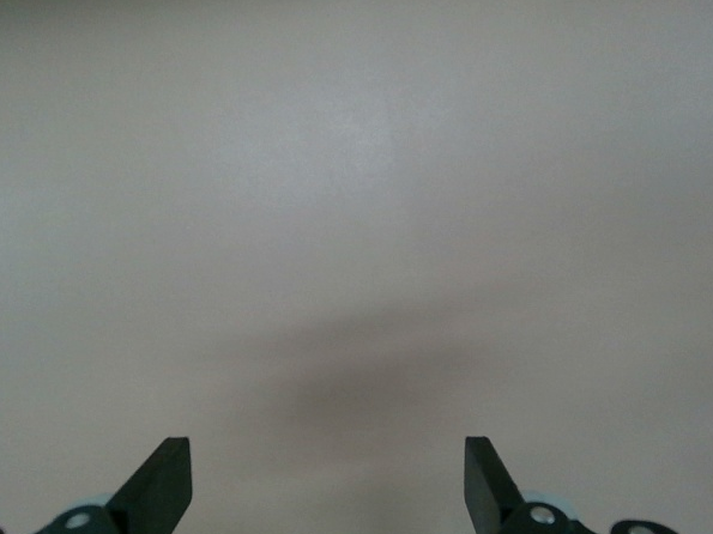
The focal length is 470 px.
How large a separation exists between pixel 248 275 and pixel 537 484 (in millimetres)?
476

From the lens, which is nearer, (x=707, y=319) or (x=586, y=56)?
(x=586, y=56)

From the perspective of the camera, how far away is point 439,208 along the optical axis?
0.58 m

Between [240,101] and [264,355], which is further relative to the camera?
[264,355]

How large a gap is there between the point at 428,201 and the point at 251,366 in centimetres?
31.0

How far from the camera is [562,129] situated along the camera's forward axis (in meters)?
0.57

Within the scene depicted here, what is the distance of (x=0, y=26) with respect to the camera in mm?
552

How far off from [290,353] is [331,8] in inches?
16.78

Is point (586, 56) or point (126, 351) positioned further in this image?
point (126, 351)

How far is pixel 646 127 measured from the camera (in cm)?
56.7

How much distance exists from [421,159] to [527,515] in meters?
0.51

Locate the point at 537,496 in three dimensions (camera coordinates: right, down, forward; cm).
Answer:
(24.5, 31.1, 62.2)

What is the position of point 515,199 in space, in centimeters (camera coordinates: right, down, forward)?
(19.9, -8.4, 57.8)

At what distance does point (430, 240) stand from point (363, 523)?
396mm

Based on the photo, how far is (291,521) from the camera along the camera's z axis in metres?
0.63

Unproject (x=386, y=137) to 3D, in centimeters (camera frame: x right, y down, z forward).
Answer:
(3.7, -15.9, 56.8)

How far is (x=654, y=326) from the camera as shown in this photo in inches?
23.50

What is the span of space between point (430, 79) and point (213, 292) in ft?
1.24

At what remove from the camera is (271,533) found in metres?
0.63

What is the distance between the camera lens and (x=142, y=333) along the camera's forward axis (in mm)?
597

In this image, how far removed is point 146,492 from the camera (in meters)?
0.12
